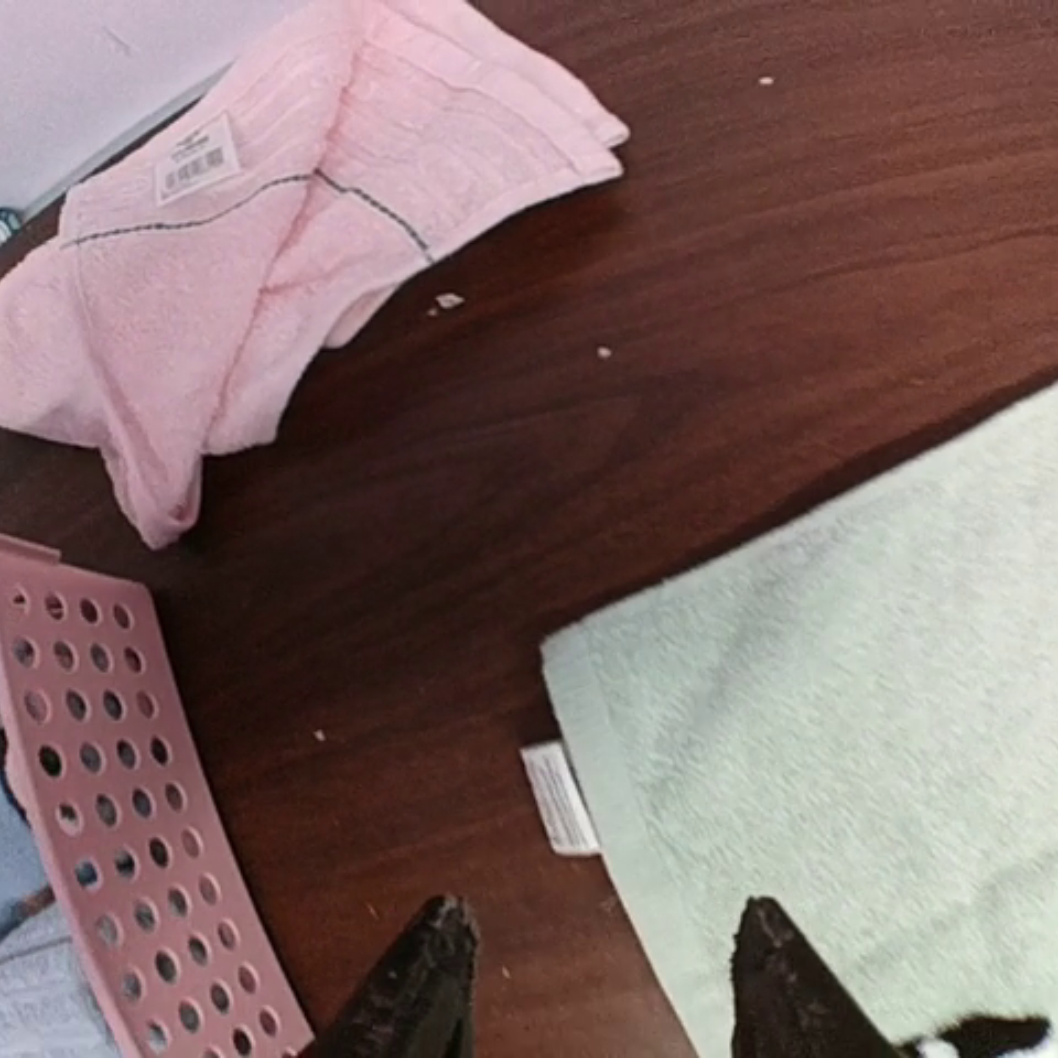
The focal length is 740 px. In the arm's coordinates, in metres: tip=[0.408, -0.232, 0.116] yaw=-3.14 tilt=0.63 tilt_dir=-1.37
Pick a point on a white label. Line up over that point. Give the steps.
White label: at (565, 816)
Going straight down, the gripper lands at: (652, 818)
Gap right in the image ≈ -0.025 m
Gap up in the image ≈ -0.001 m
Image right, in the arm's axes = (cos(yaw), sin(yaw)) = (cos(-3.14), sin(-3.14)) = (-1.000, -0.002)
Image up, in the arm's axes = (-sin(yaw), cos(yaw)) = (0.002, -1.000)
Move = gap right × image right + gap up × image up = -0.025 × (-1.000, -0.002) + (-0.001) × (0.002, -1.000) = (0.025, 0.001) m
Target = tip + move = (0.408, -0.232) + (0.025, 0.001) = (0.433, -0.231) m
Length of the move = √(0.025² + 0.001²) = 0.025 m
Lined up before the move (within 0.02 m)? 0.025 ≥ 0.02, so no
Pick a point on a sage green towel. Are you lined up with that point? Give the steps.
Sage green towel: at (962, 715)
Going straight down, the gripper lands at: (652, 818)
Gap right in the image ≈ 0.087 m
Gap up in the image ≈ 0.026 m
Image right, in the arm's axes = (cos(yaw), sin(yaw)) = (cos(-3.14), sin(-3.14)) = (-1.000, -0.002)
Image up, in the arm's axes = (-sin(yaw), cos(yaw)) = (0.002, -1.000)
Move = gap right × image right + gap up × image up = 0.087 × (-1.000, -0.002) + 0.026 × (0.002, -1.000) = (-0.087, -0.026) m
Target = tip + move = (0.408, -0.232) + (-0.087, -0.026) = (0.321, -0.258) m
Length of the move = √((-0.087)² + (-0.026)²) = 0.091 m
Lined up (within 0.02 m)? 0.091 ≥ 0.02, so no
